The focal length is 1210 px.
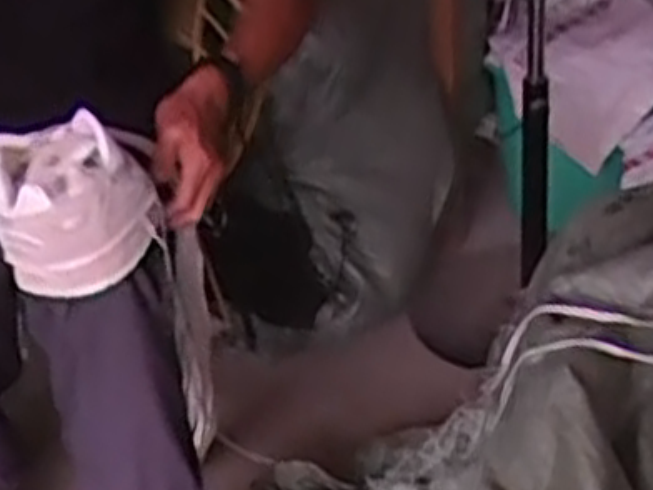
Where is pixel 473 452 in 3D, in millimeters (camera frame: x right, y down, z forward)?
(162, 228, 1329)

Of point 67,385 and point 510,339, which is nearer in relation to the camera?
point 67,385

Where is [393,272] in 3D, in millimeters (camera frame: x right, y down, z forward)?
(106, 43, 1914)

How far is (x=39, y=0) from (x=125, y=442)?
0.504 m

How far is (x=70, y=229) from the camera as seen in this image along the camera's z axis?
1.075 metres

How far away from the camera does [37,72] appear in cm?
136.2

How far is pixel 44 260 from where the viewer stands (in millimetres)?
1098

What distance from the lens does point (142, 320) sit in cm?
116.0

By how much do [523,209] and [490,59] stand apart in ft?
1.310

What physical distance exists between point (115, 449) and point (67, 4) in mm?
511

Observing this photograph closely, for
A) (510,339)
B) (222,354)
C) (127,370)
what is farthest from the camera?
(222,354)

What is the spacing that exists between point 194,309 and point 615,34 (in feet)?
3.350

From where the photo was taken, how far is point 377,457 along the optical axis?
1479mm

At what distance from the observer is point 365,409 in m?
1.861

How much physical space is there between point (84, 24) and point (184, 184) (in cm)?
25.9

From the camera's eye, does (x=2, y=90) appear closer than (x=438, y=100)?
Yes

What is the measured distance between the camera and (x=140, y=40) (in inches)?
56.38

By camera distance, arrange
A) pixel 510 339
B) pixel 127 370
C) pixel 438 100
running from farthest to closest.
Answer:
pixel 438 100, pixel 510 339, pixel 127 370

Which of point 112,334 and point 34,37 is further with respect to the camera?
point 34,37

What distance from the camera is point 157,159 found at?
1295 millimetres

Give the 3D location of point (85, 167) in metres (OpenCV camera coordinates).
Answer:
(-0.207, -0.067, 1.064)

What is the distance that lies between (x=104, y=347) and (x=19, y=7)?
0.417m

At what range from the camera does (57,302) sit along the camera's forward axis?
113.5 centimetres
